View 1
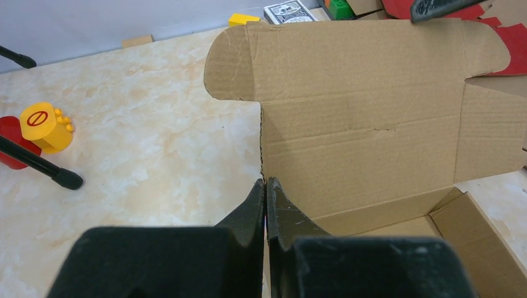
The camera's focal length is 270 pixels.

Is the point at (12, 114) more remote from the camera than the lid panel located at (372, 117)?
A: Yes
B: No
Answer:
A
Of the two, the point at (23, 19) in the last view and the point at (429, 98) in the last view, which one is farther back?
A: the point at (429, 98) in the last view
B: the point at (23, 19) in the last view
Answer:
B
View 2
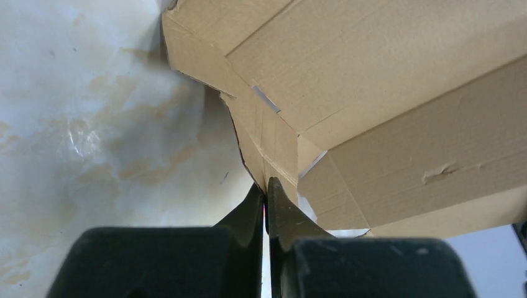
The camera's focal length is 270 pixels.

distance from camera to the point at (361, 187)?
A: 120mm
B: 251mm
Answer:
B
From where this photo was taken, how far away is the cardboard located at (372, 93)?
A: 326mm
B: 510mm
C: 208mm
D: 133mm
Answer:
C
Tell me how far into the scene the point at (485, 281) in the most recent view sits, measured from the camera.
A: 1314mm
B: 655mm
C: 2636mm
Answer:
B
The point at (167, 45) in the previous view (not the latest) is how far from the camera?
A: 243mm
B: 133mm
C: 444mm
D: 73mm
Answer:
C
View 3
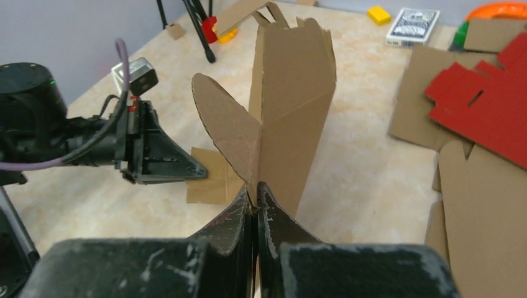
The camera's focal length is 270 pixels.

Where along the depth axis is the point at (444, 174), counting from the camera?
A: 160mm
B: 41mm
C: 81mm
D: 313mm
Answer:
D
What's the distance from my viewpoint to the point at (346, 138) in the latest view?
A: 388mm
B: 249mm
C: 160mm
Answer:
A
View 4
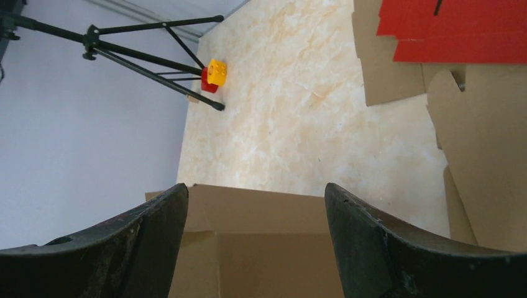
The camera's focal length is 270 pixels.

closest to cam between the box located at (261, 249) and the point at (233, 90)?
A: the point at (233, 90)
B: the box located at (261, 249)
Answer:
B
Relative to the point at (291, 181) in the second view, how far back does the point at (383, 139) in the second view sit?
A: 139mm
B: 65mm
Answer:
B
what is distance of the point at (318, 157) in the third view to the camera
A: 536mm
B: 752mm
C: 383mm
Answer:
C
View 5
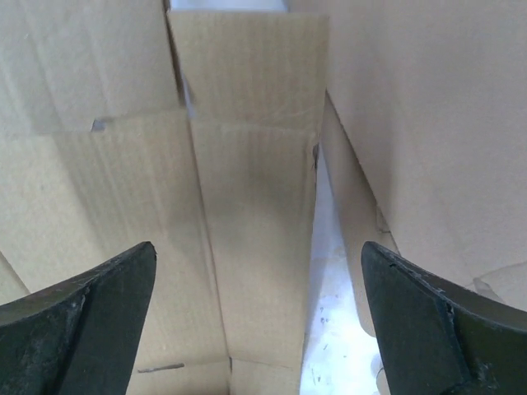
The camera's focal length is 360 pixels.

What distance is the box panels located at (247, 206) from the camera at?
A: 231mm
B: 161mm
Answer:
A
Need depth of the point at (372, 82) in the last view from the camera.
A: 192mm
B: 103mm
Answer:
A
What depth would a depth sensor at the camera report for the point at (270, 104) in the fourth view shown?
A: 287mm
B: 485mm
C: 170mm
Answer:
B
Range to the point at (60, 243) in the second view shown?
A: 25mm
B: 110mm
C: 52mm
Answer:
B
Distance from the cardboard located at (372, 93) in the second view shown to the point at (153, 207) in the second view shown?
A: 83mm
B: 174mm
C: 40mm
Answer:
B
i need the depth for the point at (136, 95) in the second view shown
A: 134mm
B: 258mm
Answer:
A
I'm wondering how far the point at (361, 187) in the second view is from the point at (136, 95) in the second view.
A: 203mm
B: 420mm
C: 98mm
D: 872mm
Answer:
A
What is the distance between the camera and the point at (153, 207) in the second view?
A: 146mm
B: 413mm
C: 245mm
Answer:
A
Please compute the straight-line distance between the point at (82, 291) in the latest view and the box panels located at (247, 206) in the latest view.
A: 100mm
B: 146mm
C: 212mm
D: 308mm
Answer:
B
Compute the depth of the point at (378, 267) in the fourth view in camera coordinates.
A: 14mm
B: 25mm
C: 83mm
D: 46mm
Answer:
C
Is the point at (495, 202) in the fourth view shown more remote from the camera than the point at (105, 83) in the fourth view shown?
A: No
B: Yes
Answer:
A
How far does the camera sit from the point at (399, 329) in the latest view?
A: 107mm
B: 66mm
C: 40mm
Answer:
A
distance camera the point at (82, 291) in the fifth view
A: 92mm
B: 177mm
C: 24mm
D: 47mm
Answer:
A
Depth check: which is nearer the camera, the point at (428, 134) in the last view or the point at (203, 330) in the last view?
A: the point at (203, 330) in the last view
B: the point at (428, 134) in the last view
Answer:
B
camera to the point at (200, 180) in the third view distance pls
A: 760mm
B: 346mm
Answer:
B
